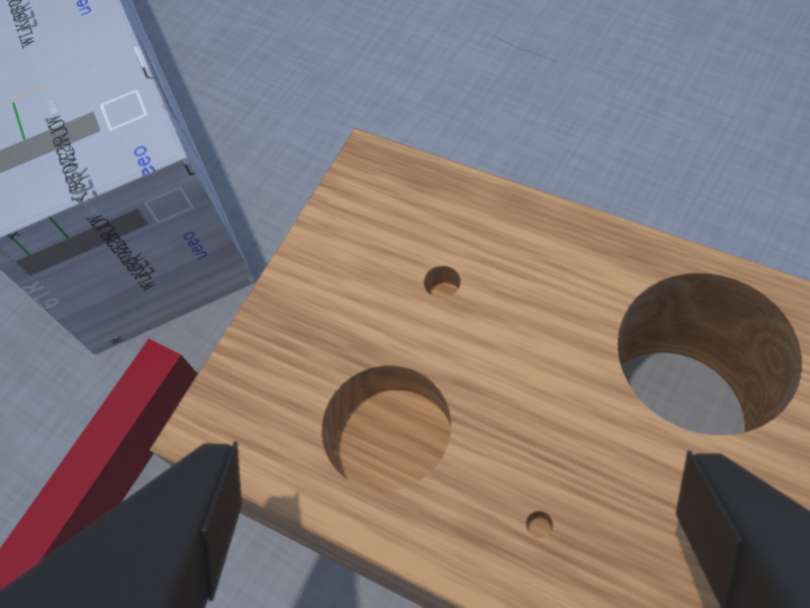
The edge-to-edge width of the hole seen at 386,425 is 1in.
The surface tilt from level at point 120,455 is 89 deg.
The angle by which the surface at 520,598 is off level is 0 deg.
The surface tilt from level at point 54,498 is 0 deg.
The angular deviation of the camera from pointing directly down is 28 deg.
